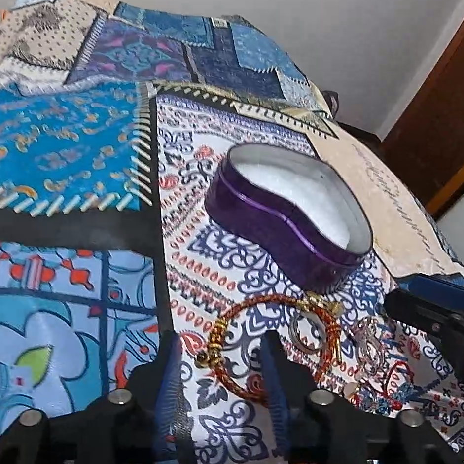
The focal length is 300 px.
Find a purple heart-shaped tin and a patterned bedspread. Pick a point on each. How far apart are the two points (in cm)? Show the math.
Purple heart-shaped tin: at (285, 237), depth ≈ 15.7 cm
Patterned bedspread: at (14, 262), depth ≈ 11.2 cm
Gap in the image plane ≈ 12.6 cm
Depth gap = 15.7 - 11.2 = 4.5 cm
Straight-line distance = √(gap in the image plane² + depth gap²) = √(12.6² + 4.5²) = 13.4 cm
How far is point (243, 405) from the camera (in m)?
0.118
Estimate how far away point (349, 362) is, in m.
0.143
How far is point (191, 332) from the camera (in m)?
0.138
